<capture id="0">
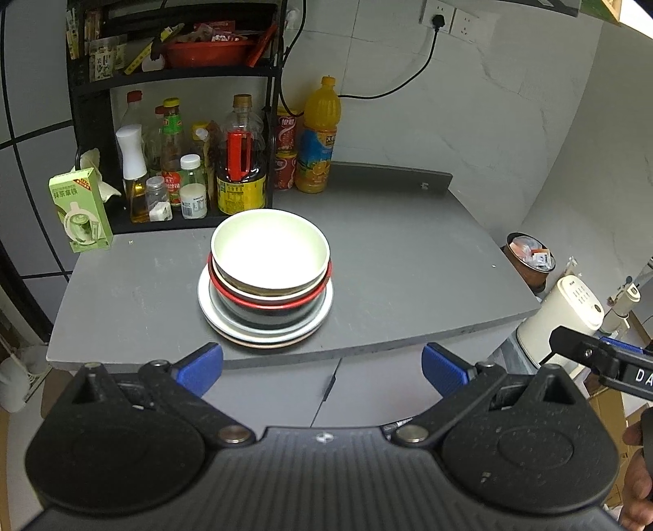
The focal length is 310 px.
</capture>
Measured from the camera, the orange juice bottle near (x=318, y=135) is 62.0 centimetres away.
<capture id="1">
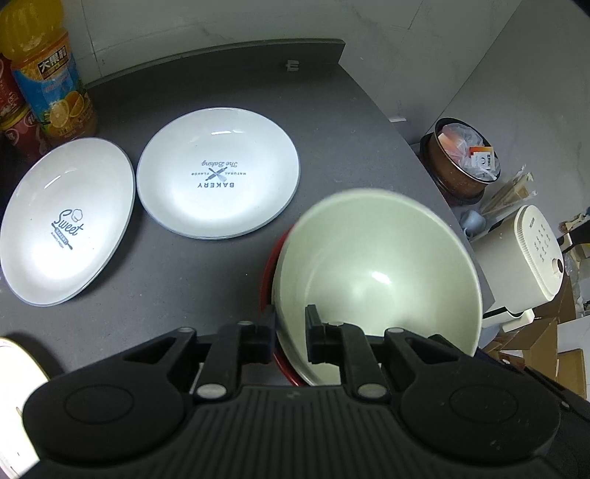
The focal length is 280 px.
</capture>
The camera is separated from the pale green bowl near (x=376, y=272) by 20.0 centimetres.
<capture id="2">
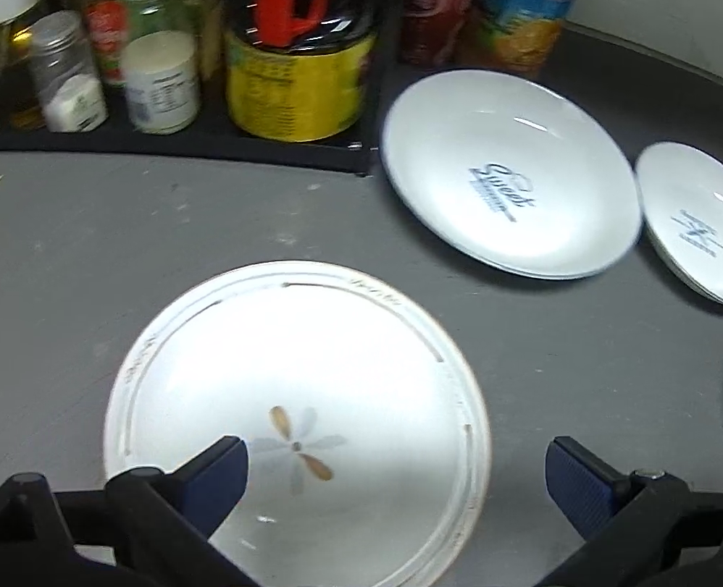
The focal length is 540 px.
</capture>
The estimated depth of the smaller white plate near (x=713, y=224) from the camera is 41.3 centimetres.
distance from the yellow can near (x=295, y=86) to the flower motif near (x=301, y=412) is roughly 19.6 centimetres
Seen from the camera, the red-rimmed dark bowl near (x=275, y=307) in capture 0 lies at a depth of 34.4 centimetres.
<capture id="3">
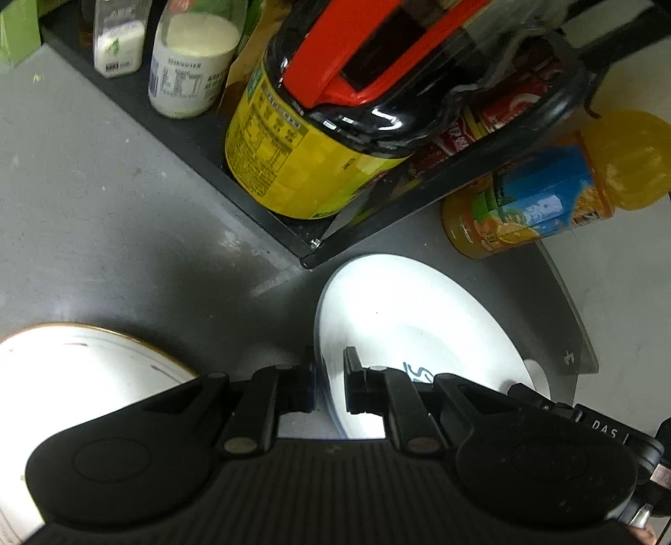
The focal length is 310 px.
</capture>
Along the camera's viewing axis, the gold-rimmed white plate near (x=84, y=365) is 11.7 centimetres out.
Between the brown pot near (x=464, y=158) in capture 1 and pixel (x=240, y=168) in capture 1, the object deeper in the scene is the brown pot near (x=464, y=158) in capture 1.
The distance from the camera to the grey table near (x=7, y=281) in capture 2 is 30.9 centimetres.
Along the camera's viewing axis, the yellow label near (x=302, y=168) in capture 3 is 13.3 centimetres out.
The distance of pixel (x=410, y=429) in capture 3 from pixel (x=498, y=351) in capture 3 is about 19.2 centimetres.
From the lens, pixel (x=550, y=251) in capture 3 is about 32.8 centimetres away.
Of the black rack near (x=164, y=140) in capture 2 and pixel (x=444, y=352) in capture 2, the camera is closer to pixel (x=444, y=352) in capture 2.
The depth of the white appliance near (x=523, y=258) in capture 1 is 35.8 centimetres.
